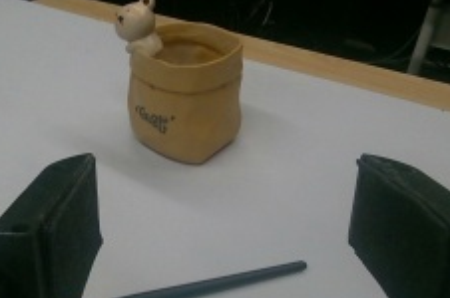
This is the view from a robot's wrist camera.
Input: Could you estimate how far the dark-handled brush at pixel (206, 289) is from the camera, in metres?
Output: 0.224 metres
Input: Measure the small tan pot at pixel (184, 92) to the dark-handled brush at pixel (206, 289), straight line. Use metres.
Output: 0.121 metres
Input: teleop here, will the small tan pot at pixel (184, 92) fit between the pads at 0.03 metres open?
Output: no
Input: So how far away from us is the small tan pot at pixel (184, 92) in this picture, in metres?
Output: 0.272 metres
